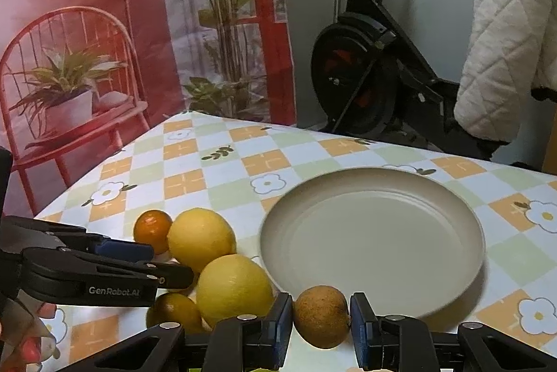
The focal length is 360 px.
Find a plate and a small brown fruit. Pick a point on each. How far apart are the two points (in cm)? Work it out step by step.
Plate: pixel (391, 235), depth ≈ 32.5 cm
Small brown fruit: pixel (320, 310), depth ≈ 13.4 cm
Difference in the image plane ≈ 6.8 cm
Depth difference = 32.5 - 13.4 = 19.1 cm
Straight-line distance = √(difference in the image plane² + depth difference²) = √(6.8² + 19.1²) = 20.3 cm
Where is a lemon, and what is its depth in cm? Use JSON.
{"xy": [201, 235], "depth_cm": 28.1}
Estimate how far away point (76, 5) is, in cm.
61.0
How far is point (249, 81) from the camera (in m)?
1.061
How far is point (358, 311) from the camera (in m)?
0.118
